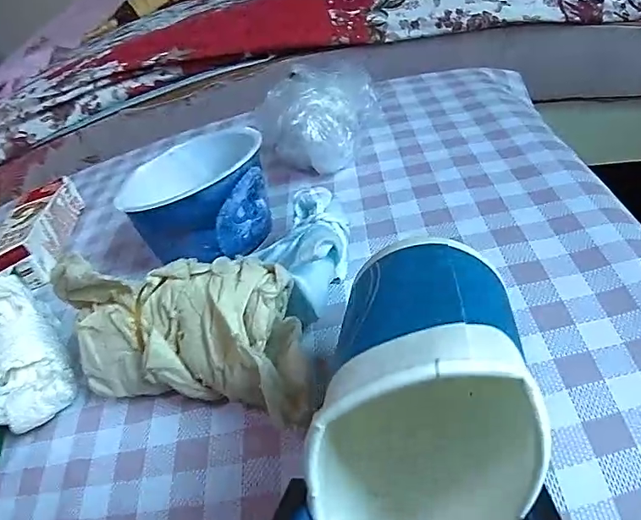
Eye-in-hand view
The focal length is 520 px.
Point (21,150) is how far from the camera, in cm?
Approx. 55 cm.
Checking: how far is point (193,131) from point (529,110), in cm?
Approx. 30 cm.
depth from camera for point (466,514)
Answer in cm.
Approx. 10 cm.
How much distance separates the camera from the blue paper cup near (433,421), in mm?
Approx. 101 mm.
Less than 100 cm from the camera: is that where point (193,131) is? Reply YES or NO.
YES.
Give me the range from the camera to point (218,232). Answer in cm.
Approx. 26 cm.
